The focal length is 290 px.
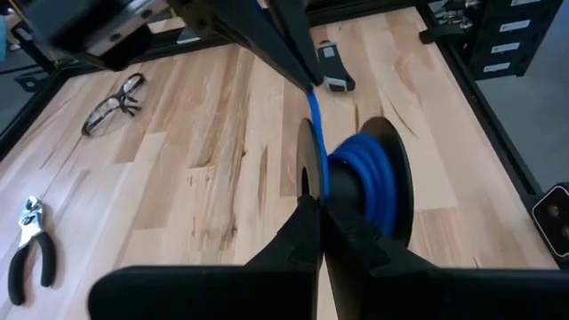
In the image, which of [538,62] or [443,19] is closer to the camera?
[443,19]

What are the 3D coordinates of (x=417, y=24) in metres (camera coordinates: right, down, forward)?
(0.210, -0.223, 0.459)

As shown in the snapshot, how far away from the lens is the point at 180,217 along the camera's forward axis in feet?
1.08

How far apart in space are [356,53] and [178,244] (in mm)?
368

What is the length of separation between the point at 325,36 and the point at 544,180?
3.343 feet

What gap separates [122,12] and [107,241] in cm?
28.4

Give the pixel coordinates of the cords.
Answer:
(380, 176)

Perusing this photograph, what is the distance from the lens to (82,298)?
0.29m

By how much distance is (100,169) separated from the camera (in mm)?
411

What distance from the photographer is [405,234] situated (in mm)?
112

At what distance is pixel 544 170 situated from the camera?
40.32 inches

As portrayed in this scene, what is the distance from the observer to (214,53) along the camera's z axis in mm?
542

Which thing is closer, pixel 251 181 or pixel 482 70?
pixel 251 181

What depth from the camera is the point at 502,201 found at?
10.28 inches

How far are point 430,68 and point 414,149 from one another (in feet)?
0.48

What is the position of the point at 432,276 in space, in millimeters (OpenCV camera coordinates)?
(18, 14, 35)

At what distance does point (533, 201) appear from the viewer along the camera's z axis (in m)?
0.25

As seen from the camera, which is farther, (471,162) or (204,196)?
(204,196)
